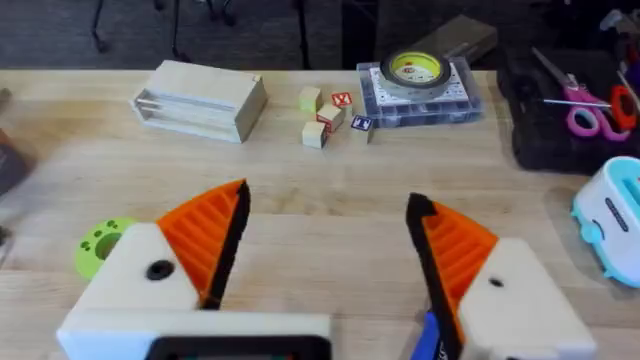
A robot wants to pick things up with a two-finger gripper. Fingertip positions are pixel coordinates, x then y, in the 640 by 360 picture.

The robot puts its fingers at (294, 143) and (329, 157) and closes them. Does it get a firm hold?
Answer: No

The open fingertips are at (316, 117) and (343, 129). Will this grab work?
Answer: Yes

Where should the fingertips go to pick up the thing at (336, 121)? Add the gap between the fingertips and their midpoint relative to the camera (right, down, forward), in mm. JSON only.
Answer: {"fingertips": [[313, 114], [338, 137]], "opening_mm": 67, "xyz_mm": [2, -80, 596]}

